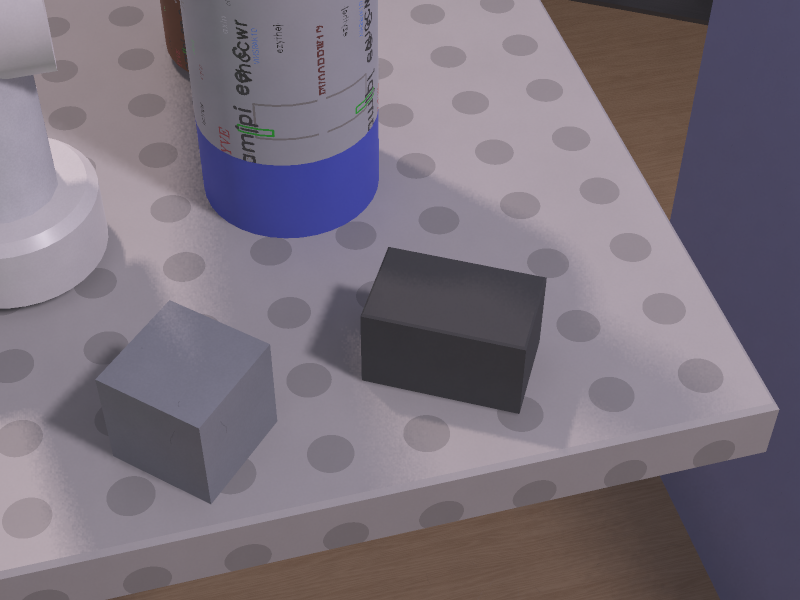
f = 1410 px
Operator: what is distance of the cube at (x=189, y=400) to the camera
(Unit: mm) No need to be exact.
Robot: 470 mm.
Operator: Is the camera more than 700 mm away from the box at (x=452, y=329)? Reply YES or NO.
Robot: NO.
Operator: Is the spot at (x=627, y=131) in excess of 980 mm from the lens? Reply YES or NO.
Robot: YES.
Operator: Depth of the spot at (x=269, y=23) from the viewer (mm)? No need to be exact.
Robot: 507 mm.
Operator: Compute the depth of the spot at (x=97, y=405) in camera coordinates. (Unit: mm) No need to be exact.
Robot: 524 mm.
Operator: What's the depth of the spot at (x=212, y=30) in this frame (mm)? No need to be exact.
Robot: 519 mm.
